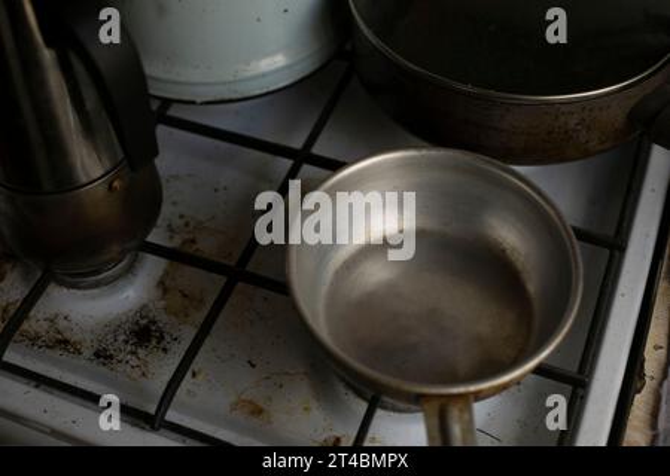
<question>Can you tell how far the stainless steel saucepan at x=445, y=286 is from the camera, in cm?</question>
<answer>76.6 cm</answer>
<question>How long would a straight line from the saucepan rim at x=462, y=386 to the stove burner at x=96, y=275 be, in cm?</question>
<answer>25.0 cm</answer>
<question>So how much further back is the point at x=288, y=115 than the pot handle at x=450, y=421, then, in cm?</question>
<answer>22.2 cm</answer>
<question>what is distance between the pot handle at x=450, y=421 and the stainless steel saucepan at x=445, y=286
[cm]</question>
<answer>13.4 cm</answer>
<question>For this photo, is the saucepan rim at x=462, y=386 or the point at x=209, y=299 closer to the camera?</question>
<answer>The saucepan rim at x=462, y=386</answer>
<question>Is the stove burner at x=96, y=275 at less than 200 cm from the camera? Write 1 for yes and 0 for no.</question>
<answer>1</answer>
